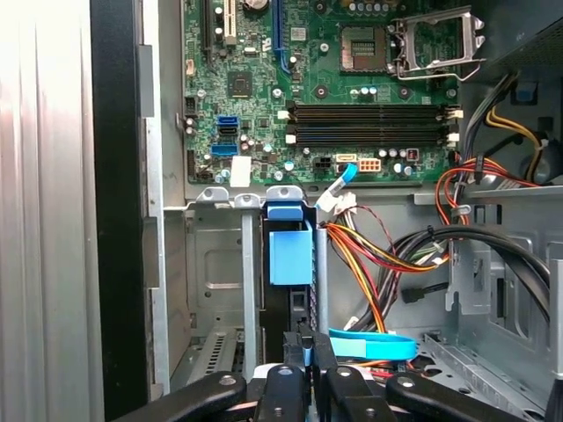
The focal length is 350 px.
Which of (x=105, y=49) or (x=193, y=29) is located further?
(x=193, y=29)

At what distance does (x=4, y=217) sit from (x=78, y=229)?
2.63 inches

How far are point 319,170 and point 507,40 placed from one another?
0.563 feet

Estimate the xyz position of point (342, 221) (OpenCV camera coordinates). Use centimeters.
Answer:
(5.4, 0.6, 31.0)

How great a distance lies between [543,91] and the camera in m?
0.325

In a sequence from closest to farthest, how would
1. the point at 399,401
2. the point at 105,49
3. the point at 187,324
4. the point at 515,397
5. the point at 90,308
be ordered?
the point at 399,401 < the point at 105,49 < the point at 515,397 < the point at 187,324 < the point at 90,308

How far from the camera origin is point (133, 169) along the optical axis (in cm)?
14.9

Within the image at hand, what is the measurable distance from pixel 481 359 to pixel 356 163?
19.3 cm

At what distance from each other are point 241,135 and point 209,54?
0.243ft

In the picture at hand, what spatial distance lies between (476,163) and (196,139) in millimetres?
234

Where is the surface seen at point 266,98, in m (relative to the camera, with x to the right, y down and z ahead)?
(-0.014, -0.103, 0.305)

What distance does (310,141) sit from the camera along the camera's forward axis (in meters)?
0.301

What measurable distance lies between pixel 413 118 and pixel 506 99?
101 millimetres

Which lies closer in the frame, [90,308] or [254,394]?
[254,394]

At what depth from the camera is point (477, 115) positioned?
306mm

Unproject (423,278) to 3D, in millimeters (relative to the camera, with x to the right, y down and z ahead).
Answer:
(135, 59, 328)

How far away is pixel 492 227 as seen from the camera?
10.59 inches

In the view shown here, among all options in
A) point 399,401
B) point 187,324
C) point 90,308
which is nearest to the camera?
point 399,401

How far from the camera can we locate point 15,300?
1.043 ft

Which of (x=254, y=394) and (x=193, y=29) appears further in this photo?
(x=193, y=29)

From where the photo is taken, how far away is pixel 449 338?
0.328m

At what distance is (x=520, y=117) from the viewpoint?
0.325 meters

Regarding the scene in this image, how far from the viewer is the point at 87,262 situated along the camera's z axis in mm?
321
